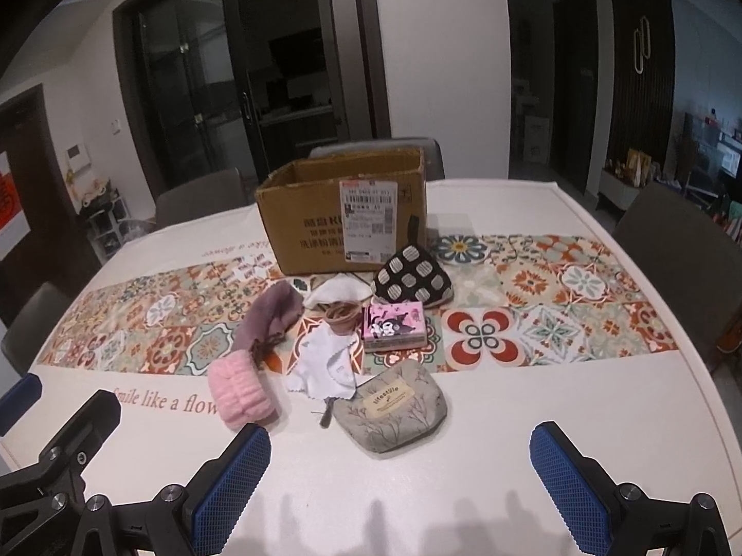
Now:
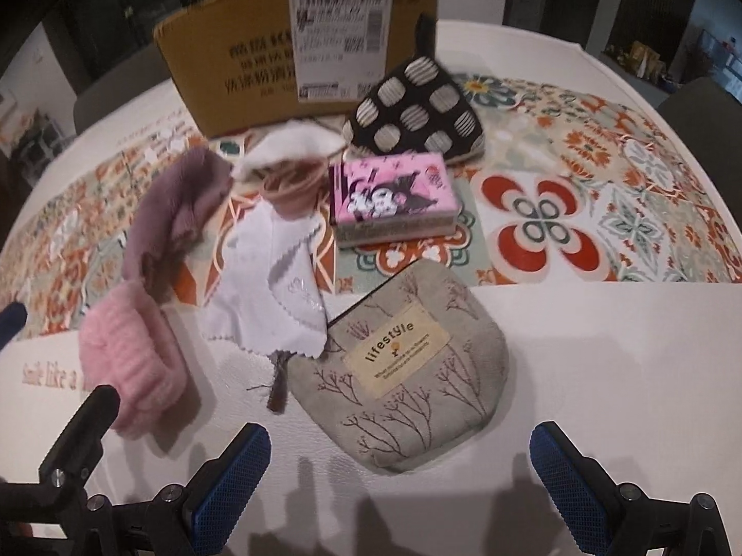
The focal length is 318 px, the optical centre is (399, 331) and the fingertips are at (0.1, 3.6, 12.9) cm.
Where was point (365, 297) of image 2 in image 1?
[376, 376]
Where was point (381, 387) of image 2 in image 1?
[379, 414]
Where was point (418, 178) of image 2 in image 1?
[407, 316]
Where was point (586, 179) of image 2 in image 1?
[521, 305]
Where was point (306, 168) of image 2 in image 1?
[349, 307]
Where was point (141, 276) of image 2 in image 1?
[250, 351]
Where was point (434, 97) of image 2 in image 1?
[418, 268]
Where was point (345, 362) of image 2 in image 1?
[363, 403]
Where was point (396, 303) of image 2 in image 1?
[391, 379]
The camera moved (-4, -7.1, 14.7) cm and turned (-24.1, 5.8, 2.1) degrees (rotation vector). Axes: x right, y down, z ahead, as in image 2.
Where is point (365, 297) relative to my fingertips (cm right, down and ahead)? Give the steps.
Match in image 1: (376, 376)
Lens distortion: small
Corrected for the turn = (376, 376) rotated by (24.1, -5.8, -2.1) degrees = (341, 241)
Shift in y = 241 - 297 = -56 px
Pixels from centre = 241 - 331 = -90 px
Depth = (focal length * move down - pixels from centre * move ahead) / shift = (318 * (-7.1) - (-90) * 14.7) / (-56) = (-2257.8 - (-1323)) / (-56) = -934.8 / (-56) = 16.7 cm
Right of the camera = (x - centre x) * depth / focal length = (365 - 399) * 16.7 / 318 = -1.8 cm
Down from the camera = (y - centre y) * depth / focal length = (297 - 331) * 16.7 / 318 = -1.8 cm
Offset = (right, down, depth) - fingertips = (-1.8, -1.8, 16.7) - (0.1, 3.6, 12.9) = (-1.9, -5.4, 3.8) cm
Between the fingers? no
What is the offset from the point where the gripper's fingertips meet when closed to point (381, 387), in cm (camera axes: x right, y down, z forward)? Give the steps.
Match in image 1: (379, 414)
Lens distortion: small
Corrected for the turn = (379, 414) rotated by (24.1, -5.8, -2.1) degrees = (347, 279)
Shift in y = 279 - 387 = -108 px
Pixels from centre = 279 - 331 = -52 px
Depth = (focal length * move down - pixels from centre * move ahead) / shift = (318 * (-7.1) - (-52) * 14.7) / (-108) = (-2257.8 - (-764.4)) / (-108) = -1493.4 / (-108) = 13.8 cm
Right of the camera = (x - centre x) * depth / focal length = (381 - 399) * 13.8 / 318 = -0.8 cm
Down from the camera = (y - centre y) * depth / focal length = (387 - 331) * 13.8 / 318 = 2.4 cm
Offset = (right, down, depth) - fingertips = (-0.8, 2.4, 13.8) - (0.1, 3.6, 12.9) = (-0.9, -1.2, 0.9) cm
Between the fingers? maybe
